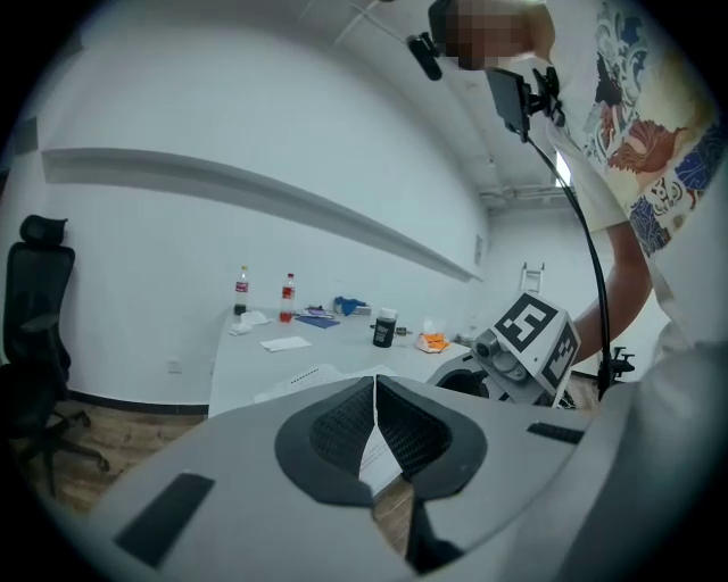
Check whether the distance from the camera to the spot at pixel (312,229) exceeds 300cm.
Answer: Nope
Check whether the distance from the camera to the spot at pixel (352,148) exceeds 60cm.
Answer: Yep
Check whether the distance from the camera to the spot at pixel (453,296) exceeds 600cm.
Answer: Nope
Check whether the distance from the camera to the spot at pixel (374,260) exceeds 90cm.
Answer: Yep
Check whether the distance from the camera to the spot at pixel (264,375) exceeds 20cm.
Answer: Yep
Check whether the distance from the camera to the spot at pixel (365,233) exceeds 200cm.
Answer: Nope
